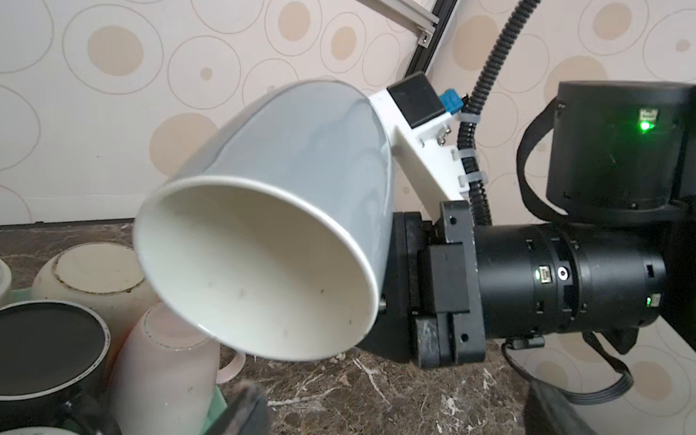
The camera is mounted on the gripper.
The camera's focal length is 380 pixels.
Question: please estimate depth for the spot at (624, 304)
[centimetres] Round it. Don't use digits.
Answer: eighteen centimetres

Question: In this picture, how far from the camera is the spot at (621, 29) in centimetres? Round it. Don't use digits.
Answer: fifty-seven centimetres

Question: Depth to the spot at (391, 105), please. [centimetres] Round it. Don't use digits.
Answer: twenty-one centimetres

